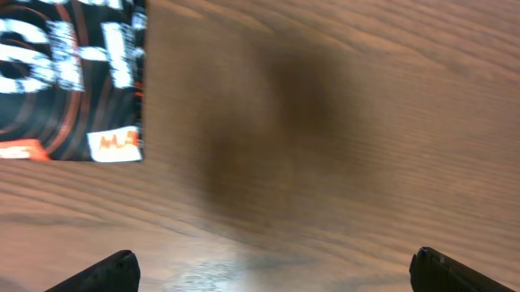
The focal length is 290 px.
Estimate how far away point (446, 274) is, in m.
0.08
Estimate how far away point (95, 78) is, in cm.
21.0
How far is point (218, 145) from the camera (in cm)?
23.3
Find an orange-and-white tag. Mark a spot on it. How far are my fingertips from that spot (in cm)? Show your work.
Where the fingertips would meet: pixel (272, 264), depth ≈ 9.5 cm
Orange-and-white tag: pixel (113, 143), depth ≈ 21.4 cm
Forward = object depth - fingertip depth = 21.4 - 9.5 = 11.9 cm
Right of the fingertips ≈ -11.9 cm
Down from the fingertips ≈ -4.7 cm
Total distance = √(forward² + right² + down²) = √(11.9² + (-11.9)² + (-4.7)²) = 17.5 cm
